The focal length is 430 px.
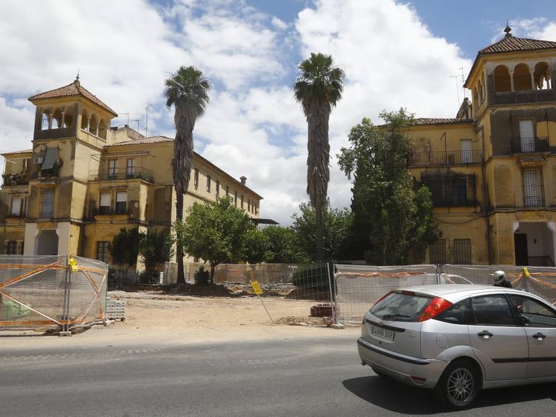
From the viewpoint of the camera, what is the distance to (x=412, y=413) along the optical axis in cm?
506

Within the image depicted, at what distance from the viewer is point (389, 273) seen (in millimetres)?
14339

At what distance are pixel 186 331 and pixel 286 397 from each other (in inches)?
316

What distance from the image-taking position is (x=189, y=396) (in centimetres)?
567

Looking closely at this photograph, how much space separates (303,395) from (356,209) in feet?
86.9

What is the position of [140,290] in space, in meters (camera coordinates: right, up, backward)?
(-9.80, -5.90, -30.86)

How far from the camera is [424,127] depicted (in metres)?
33.2

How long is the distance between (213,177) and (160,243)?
1206 centimetres

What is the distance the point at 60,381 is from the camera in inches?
255

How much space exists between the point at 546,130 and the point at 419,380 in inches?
1205

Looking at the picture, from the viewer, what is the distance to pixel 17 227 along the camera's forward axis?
40453 millimetres

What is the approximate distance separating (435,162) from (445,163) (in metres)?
0.74

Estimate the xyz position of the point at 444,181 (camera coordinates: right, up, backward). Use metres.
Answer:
(12.36, 1.99, -32.08)

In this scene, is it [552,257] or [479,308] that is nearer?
[479,308]

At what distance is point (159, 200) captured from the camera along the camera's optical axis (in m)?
38.3

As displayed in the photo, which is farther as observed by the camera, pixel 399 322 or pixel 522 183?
pixel 522 183

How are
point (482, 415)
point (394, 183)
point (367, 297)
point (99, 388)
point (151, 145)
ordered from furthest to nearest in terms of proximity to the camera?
1. point (151, 145)
2. point (394, 183)
3. point (367, 297)
4. point (99, 388)
5. point (482, 415)

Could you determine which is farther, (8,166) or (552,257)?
(8,166)

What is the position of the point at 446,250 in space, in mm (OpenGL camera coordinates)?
(12095, -3070, -30915)

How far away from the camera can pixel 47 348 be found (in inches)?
370

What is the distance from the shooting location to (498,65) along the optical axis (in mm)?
30867

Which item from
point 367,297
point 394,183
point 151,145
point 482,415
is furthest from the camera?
point 151,145

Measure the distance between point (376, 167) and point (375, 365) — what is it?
23529 millimetres
